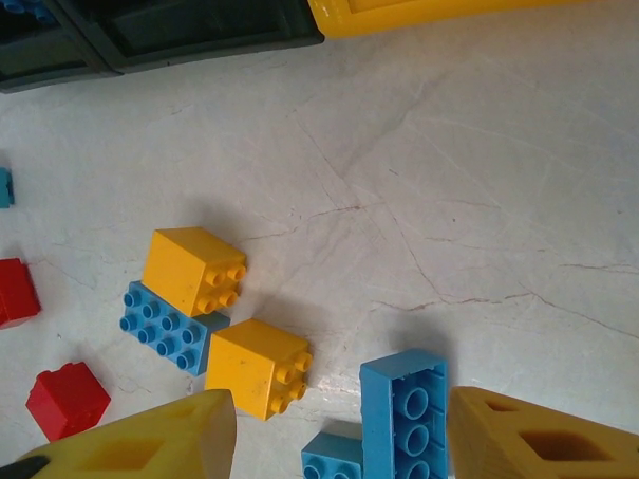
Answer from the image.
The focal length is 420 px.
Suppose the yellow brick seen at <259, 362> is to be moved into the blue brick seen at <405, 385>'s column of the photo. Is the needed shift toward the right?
yes
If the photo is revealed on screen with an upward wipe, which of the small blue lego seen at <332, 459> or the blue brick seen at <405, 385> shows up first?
the small blue lego
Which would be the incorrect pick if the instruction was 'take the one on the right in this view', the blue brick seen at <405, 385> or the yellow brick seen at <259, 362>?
the yellow brick
